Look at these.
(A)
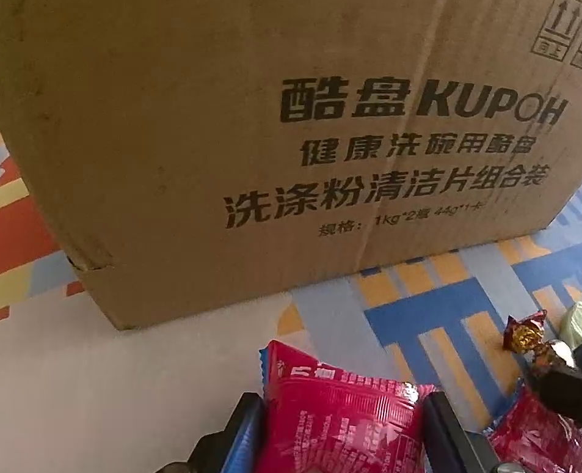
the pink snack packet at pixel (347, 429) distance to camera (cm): 9.0
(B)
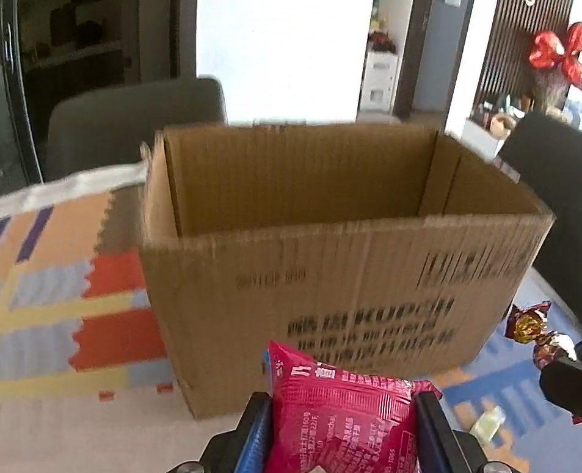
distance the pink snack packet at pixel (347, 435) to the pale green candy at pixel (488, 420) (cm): 19.7
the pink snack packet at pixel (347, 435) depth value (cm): 9.1
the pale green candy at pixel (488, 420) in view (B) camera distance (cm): 22.0
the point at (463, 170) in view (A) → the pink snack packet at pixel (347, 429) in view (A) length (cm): 9.4
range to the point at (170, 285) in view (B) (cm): 15.9
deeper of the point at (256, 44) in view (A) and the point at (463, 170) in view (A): point at (463, 170) in view (A)
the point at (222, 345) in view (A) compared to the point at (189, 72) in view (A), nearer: point at (189, 72) in view (A)
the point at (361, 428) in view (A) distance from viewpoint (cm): 9.1
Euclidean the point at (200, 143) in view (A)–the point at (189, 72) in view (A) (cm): 1.9
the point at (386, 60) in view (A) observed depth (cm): 8.1
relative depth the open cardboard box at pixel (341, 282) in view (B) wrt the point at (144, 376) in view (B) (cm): -8.3
